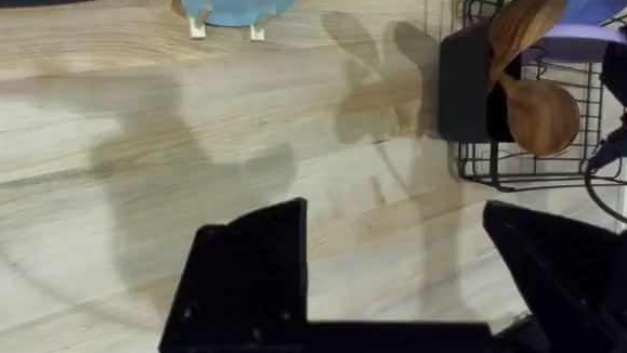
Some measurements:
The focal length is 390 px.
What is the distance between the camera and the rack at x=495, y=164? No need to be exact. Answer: 53 centimeters.
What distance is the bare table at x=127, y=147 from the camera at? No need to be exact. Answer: 42 centimeters.
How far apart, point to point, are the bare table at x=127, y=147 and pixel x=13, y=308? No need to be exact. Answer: 19 centimeters.
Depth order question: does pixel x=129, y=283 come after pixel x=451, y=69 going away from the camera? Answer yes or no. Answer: No.
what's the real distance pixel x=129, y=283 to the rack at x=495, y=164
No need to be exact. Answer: 48 centimeters.
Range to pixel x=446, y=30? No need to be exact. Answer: 61 centimeters.
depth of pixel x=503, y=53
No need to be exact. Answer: 44 centimeters.
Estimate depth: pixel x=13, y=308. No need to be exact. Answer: 38 centimeters.
